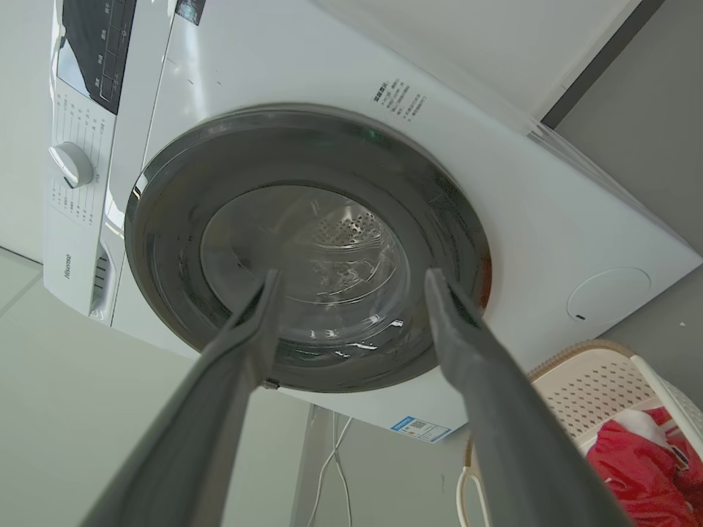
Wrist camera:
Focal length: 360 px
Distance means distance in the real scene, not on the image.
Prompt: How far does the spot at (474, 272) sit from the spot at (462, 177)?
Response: 117 mm.

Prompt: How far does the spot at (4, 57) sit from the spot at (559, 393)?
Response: 1392 mm.

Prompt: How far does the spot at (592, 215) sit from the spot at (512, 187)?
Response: 113 mm.

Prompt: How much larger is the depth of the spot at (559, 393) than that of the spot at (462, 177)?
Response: 97 mm.

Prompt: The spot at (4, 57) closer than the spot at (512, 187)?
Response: No.

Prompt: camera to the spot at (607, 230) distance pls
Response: 448 mm.

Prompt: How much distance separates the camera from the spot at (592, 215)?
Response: 437 mm.

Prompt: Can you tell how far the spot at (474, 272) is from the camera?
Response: 448 mm.

